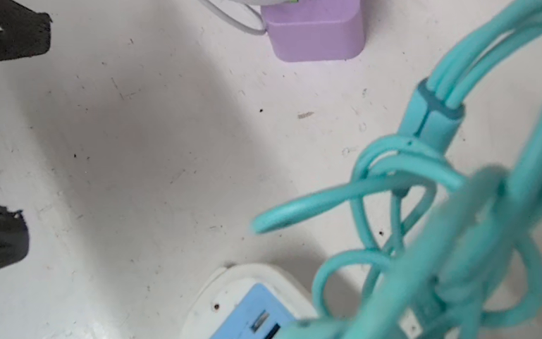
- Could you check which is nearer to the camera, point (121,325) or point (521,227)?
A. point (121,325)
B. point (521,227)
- B
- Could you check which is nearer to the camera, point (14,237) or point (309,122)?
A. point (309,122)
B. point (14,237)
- B
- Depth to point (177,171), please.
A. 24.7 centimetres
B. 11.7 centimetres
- A
